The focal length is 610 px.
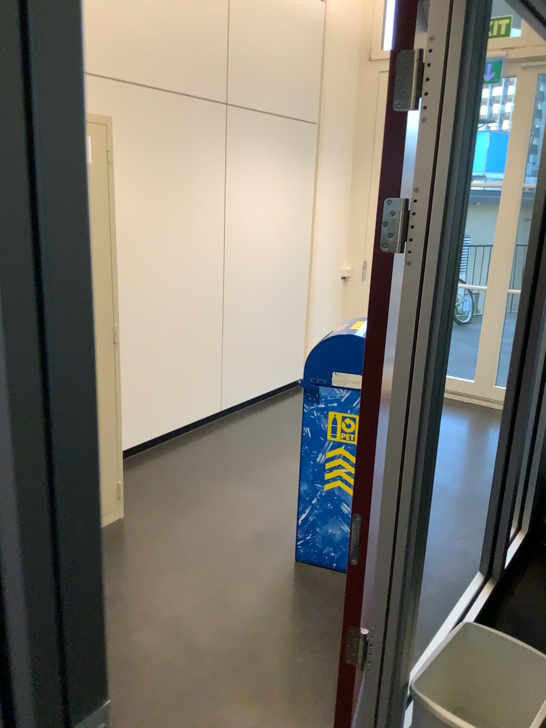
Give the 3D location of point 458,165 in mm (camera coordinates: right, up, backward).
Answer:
(379, 389, -1233)

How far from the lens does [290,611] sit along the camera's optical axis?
240 centimetres

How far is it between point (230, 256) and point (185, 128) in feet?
3.00

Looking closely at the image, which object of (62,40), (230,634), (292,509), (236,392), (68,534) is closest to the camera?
(62,40)

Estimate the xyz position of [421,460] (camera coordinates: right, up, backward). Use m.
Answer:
(0.35, -0.24, -1.41)

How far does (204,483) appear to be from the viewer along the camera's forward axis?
3.43 m

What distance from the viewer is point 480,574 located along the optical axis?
2.33 m

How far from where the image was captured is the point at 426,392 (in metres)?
1.40

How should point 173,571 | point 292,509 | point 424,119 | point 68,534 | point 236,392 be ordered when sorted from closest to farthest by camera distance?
1. point 68,534
2. point 424,119
3. point 173,571
4. point 292,509
5. point 236,392

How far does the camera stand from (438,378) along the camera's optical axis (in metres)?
1.41

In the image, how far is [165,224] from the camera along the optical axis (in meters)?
3.58

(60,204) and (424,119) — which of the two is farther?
(424,119)

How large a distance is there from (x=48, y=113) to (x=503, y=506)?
236cm

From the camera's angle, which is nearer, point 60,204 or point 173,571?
point 60,204

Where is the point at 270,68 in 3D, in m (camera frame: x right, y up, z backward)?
(-0.01, 1.96, -4.13)

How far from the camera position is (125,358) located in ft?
10.6

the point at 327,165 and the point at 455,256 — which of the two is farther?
the point at 327,165

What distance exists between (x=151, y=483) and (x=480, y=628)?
1964 mm

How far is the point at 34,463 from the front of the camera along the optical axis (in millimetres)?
558

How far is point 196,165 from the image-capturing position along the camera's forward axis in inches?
146

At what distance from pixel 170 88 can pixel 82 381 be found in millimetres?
3279

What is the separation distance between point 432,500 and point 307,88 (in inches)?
121

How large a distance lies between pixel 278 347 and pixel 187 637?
2936 millimetres
